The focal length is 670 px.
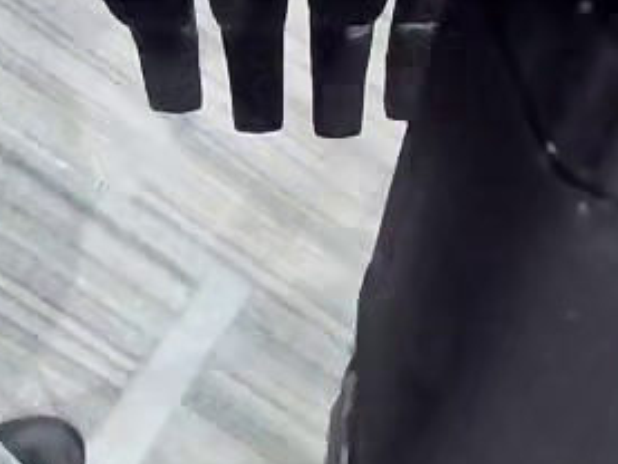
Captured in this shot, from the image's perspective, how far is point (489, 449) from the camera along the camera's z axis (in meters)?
0.06

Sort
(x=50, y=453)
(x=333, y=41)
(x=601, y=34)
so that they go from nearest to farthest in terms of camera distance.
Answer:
(x=601, y=34) → (x=333, y=41) → (x=50, y=453)

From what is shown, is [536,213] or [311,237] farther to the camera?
[311,237]

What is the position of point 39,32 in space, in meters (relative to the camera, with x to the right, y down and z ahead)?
(-0.245, -0.183, 0.618)

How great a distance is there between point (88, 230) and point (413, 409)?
58.3 centimetres

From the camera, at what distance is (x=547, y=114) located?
0.157 feet

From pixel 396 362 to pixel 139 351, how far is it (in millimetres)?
573

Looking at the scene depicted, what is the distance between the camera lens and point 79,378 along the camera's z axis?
59.8 cm

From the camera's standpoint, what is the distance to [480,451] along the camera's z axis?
0.06 m

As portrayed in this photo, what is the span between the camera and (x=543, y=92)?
48 millimetres

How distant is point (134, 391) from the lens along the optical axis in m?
0.60

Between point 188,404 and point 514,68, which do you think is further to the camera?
point 188,404

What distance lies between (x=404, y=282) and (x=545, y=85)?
0.079 feet

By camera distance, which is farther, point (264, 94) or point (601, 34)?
point (264, 94)

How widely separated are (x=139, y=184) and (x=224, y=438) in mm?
240

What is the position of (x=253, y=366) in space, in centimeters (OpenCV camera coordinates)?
(-5.0, 12.2, 62.7)

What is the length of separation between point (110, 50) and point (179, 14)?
1.751 ft

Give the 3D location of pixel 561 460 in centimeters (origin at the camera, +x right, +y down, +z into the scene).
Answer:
(2.3, 2.1, 6.2)

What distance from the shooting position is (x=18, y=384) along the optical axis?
588 millimetres

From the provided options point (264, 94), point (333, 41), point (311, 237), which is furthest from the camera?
point (311, 237)

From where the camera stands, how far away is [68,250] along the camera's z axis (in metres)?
0.61

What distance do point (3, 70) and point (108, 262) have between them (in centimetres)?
19.5

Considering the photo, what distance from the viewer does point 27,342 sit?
0.59 metres
